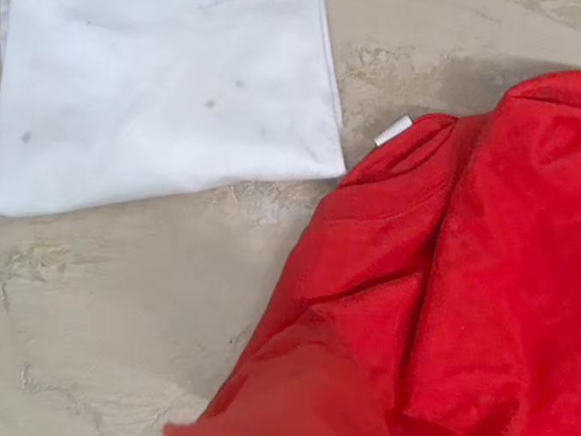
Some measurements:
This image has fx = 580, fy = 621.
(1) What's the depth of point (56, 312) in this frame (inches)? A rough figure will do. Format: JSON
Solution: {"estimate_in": 14}
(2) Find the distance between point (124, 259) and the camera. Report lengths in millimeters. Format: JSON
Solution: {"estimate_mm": 356}
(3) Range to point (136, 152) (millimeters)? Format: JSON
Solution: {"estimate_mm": 357}
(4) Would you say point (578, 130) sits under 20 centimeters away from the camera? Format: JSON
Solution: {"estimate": false}
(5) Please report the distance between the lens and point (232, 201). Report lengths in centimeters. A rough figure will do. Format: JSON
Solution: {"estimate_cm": 37}
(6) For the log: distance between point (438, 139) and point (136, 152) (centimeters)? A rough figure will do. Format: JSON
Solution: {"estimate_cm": 19}
